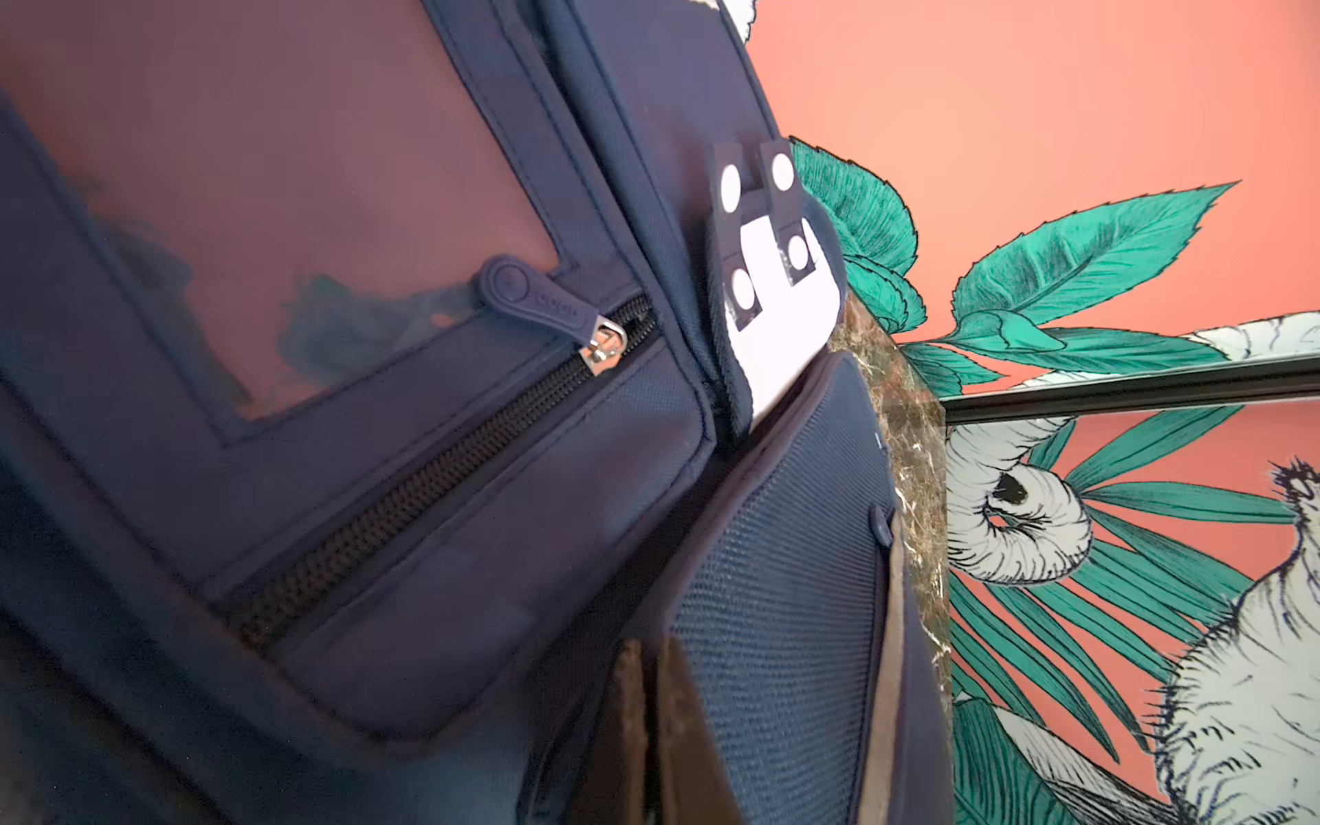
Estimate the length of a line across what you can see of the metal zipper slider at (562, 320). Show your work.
Physical size ≈ 4.2 cm
Edges: (482, 267), (620, 358)
Size in pixels = √((620 - 482)² + (358 - 267)²) = 165 px
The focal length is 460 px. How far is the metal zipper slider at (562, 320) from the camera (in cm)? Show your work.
Depth = focal length · physical size / size in pixels = 460 · 4.2 / 165 = 11.7 cm
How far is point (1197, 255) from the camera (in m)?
0.421
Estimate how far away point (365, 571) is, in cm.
8.6
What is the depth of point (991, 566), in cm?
63.4
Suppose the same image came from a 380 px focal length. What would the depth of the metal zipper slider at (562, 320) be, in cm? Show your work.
Depth = focal length · physical size / size in pixels = 380 · 4.2 / 165 = 9.7 cm
